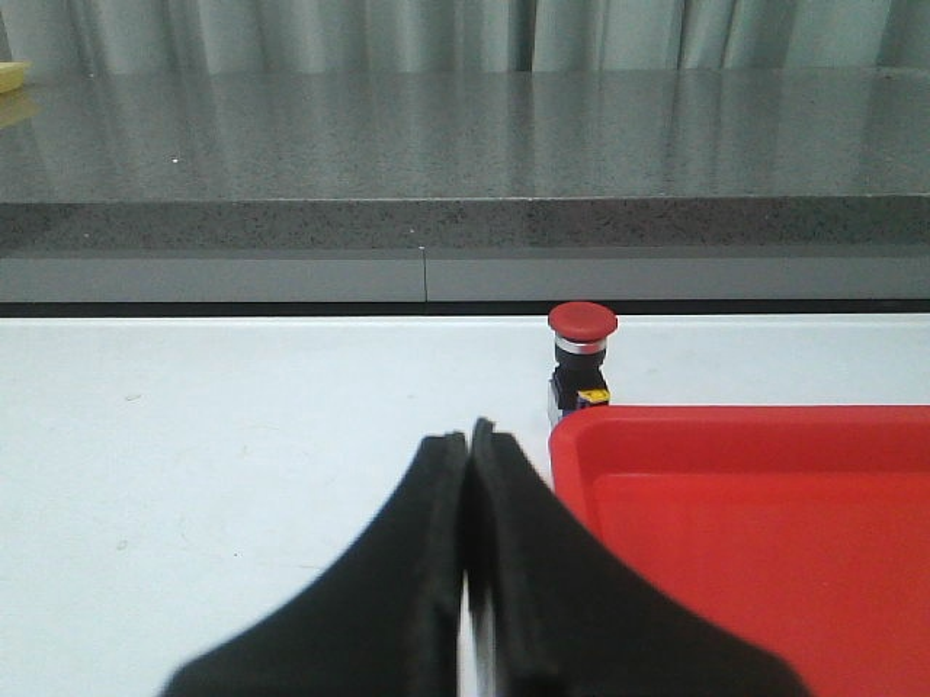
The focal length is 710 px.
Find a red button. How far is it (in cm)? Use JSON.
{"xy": [576, 320], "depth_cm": 39.3}
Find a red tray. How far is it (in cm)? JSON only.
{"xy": [779, 519], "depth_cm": 35.6}
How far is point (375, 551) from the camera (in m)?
0.082
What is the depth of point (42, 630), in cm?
30.7
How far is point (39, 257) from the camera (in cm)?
55.6
